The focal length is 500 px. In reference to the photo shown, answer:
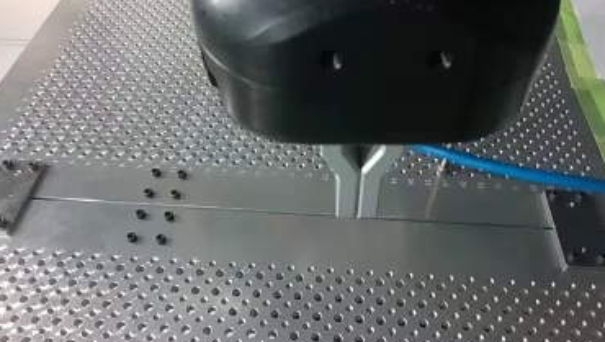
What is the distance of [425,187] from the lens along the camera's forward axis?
56.9 centimetres

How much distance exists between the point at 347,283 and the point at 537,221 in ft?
0.74

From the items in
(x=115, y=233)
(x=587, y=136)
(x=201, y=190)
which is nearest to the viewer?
(x=115, y=233)

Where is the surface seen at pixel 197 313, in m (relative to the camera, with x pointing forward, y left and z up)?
(0.470, 0.099, -0.134)

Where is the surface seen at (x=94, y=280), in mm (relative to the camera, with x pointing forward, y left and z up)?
(495, 205, -108)

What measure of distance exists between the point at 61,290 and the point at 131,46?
39.9 cm

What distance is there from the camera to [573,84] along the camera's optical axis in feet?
2.26

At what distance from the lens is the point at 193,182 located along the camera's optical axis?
57.7 centimetres

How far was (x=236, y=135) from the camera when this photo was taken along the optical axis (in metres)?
0.63

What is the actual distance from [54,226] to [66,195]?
1.63 inches

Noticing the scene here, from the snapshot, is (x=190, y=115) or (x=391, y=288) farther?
(x=190, y=115)

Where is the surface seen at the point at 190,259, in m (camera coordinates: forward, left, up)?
(0.509, 0.114, -0.090)

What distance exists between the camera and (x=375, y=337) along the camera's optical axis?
0.45m

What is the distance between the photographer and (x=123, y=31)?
0.78 metres

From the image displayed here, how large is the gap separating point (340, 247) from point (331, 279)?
0.04 meters

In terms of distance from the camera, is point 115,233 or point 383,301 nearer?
point 383,301

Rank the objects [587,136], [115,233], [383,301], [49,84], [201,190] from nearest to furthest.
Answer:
[383,301], [115,233], [201,190], [587,136], [49,84]

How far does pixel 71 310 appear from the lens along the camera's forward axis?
47.5cm

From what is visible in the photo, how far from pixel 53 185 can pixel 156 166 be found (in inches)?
4.46

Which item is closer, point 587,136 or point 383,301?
point 383,301

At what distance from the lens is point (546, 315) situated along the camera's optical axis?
46.4 cm

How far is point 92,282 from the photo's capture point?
0.49 meters

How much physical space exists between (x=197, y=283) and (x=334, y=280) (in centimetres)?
13.5
